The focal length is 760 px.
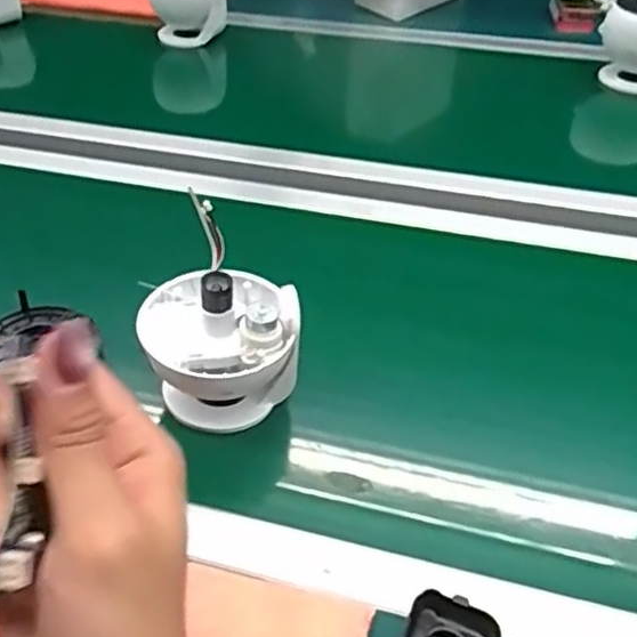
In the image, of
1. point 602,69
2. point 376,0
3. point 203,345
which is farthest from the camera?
point 376,0

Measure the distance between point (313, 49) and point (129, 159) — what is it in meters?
0.52

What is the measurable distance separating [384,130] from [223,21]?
422 mm

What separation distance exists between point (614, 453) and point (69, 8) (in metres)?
1.15

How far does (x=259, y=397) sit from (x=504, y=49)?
906 millimetres

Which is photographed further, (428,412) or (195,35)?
(195,35)

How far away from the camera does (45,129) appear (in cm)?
96.2

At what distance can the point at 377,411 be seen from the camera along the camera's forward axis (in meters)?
1.03

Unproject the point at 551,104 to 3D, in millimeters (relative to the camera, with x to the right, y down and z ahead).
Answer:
(357, -332, 1251)

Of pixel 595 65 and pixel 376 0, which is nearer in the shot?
pixel 595 65

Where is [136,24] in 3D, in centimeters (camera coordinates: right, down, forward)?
(-30.9, -49.7, 127.0)

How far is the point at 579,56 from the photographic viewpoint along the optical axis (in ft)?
3.83

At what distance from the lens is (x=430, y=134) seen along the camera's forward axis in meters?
1.51

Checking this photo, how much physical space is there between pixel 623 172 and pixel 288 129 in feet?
1.92

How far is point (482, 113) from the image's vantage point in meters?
1.41

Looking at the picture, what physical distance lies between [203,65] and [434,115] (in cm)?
47.3

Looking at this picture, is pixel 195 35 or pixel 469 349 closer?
pixel 469 349

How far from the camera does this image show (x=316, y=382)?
100.4 centimetres

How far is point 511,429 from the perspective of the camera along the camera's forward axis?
1.05 metres

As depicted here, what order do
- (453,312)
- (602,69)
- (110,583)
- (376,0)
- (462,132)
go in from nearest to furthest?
(110,583), (453,312), (602,69), (376,0), (462,132)

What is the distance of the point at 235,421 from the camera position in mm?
594

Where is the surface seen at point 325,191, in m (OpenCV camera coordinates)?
(0.006, -0.148, 0.900)

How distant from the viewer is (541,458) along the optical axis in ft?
3.52
